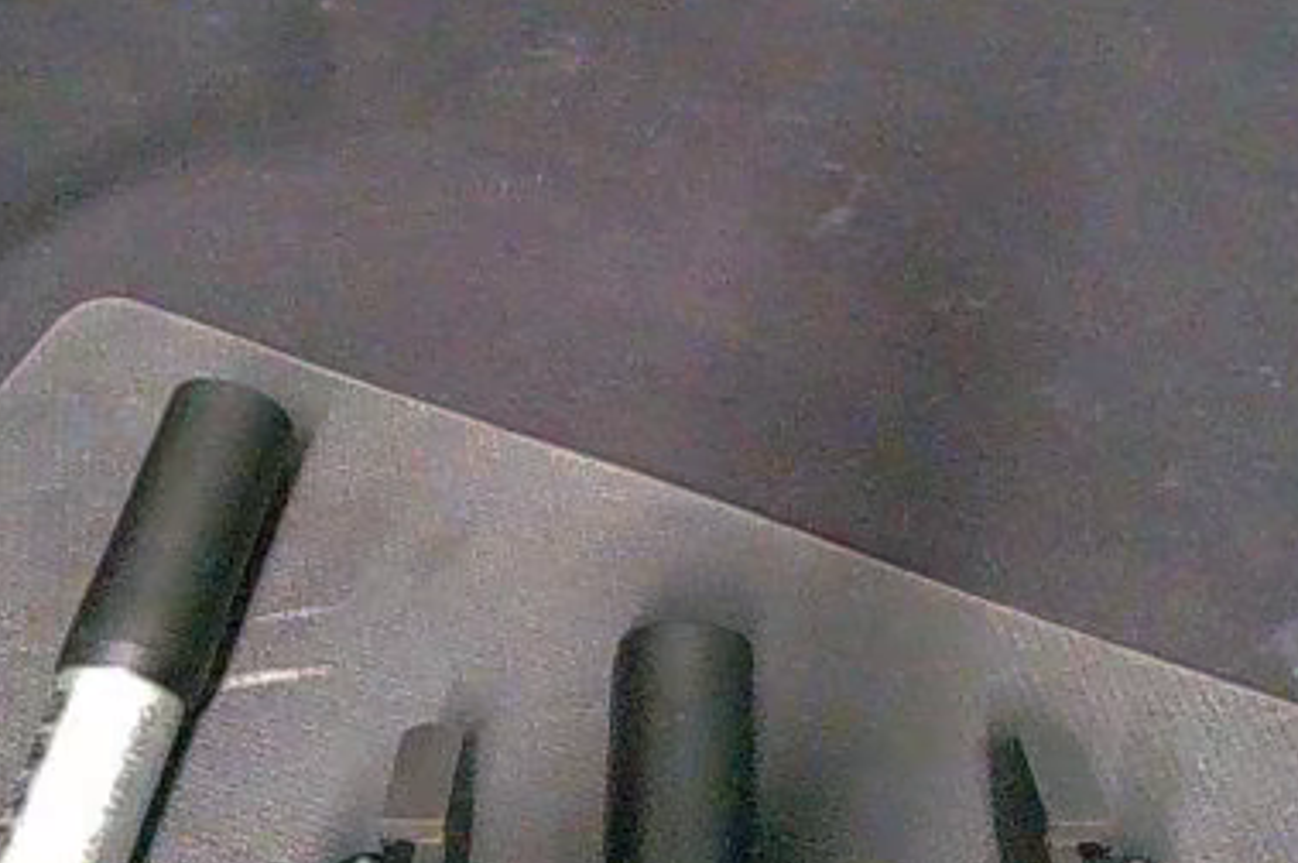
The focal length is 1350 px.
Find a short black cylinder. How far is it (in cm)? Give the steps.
Position in the image: (679, 803)
Edges: (603, 835), (750, 840)
Span in pixels = √((750 − 603)² + (840 − 835)²) = 147 px
True span ≈ 1.8 cm
Depth = focal length × true span / span in pixels = 1350 × 1.8 / 147 = 16.5 cm
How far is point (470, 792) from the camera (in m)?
0.181
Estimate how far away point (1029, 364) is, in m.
0.230
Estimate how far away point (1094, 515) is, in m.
0.213
